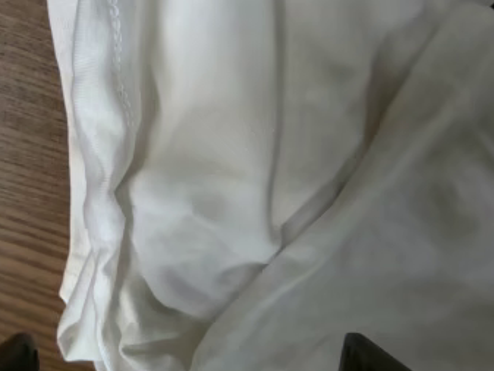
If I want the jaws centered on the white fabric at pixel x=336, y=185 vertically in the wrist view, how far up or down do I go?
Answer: up by 0.5 cm
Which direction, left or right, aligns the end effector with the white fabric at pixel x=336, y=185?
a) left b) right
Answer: b) right
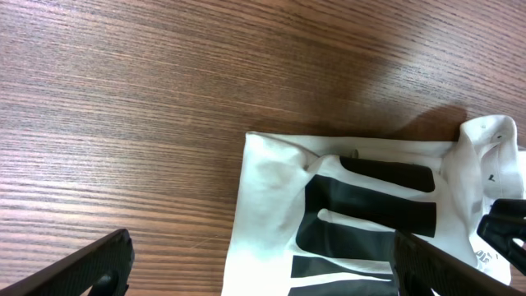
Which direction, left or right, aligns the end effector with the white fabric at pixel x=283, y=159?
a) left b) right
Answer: b) right
